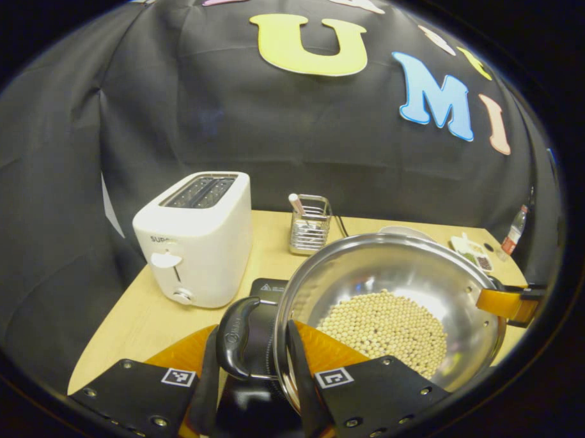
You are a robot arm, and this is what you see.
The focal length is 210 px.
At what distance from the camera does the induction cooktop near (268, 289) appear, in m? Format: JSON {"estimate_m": 0.274}
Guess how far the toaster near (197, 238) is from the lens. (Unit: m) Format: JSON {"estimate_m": 0.200}
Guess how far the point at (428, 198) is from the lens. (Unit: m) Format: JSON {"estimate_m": 0.608}
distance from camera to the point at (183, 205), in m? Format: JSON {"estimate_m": 0.238}
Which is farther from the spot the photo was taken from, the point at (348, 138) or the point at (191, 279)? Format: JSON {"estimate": "point at (348, 138)"}
